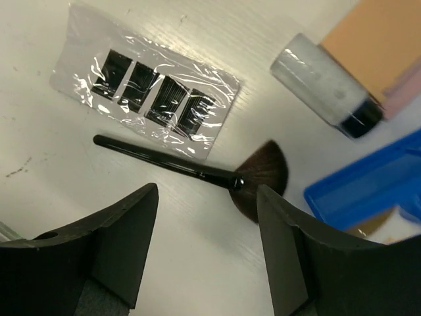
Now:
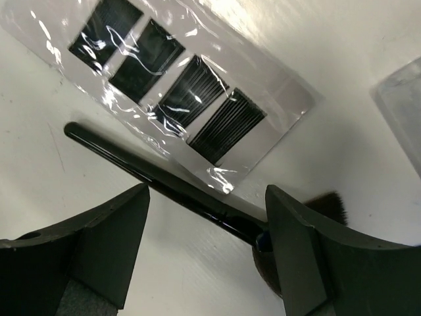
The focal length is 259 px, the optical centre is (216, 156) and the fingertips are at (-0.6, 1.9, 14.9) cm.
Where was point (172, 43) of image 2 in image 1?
[151, 73]
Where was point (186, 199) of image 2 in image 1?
[179, 167]
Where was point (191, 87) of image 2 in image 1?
[167, 94]
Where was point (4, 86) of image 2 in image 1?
[52, 123]
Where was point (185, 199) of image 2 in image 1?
[178, 167]
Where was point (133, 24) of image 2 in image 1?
[128, 67]
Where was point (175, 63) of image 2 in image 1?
[155, 83]
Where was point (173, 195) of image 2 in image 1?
[171, 167]
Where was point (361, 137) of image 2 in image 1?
[273, 98]
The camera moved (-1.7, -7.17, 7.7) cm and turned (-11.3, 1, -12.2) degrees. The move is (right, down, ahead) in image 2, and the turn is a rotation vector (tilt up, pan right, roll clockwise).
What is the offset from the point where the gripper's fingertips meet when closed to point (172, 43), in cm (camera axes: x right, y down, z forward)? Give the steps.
Same point in image 1: (151, 73)
Lens distortion: small
Without the rotation = (151, 73) rotated by (11.3, -1, 12.2) degrees = (166, -2)
Parallax in y = -2 - 43 = -45 px
Pixels from centre = -2 - 156 = -158 px
Depth = (focal length * move down - pixels from centre * move ahead) / parallax = (259 * (-7.17) - (-158) * 7.7) / (-45) = (-1857.03 - (-1216.6)) / (-45) = -640.43 / (-45) = 14.2 cm
Right of the camera = (x - centre x) * depth / focal length = (172 - 216) * 14.2 / 259 = -2.4 cm
Down from the camera = (y - centre y) * depth / focal length = (43 - 156) * 14.2 / 259 = -6.2 cm
Offset = (right, down, depth) - fingertips = (-2.4, -6.2, 14.2) - (-0.6, 1.9, 14.9) = (-1.8, -8.1, -0.7) cm
Is that point where the fingertips would close? no
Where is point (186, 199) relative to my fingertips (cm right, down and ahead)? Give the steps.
Same point in image 1: (179, 167)
Lens distortion: small
Without the rotation = (179, 167) rotated by (11.3, -1, 12.2) degrees = (178, 107)
Parallax in y = 107 - 199 = -92 px
Pixels from centre = 107 - 156 = -49 px
Depth = (focal length * move down - pixels from centre * move ahead) / parallax = (259 * (-7.17) - (-49) * 7.7) / (-92) = (-1857.03 - (-377.3)) / (-92) = -1479.73 / (-92) = 16.1 cm
Right of the camera = (x - centre x) * depth / focal length = (186 - 216) * 16.1 / 259 = -1.9 cm
Down from the camera = (y - centre y) * depth / focal length = (199 - 156) * 16.1 / 259 = 2.7 cm
Offset = (right, down, depth) - fingertips = (-1.9, 2.7, 16.1) - (-0.6, 1.9, 14.9) = (-1.3, 0.8, 1.2) cm
Is that point where the fingertips would close? maybe
